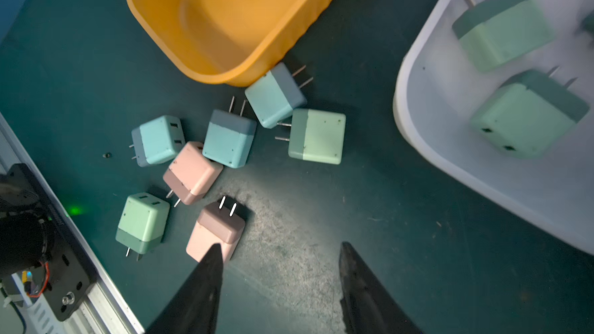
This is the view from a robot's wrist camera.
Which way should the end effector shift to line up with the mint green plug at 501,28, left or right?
right
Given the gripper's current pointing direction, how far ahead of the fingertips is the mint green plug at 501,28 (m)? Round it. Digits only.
0.12
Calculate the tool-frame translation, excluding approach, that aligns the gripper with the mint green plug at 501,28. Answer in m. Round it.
0.16 right, then 0.08 up
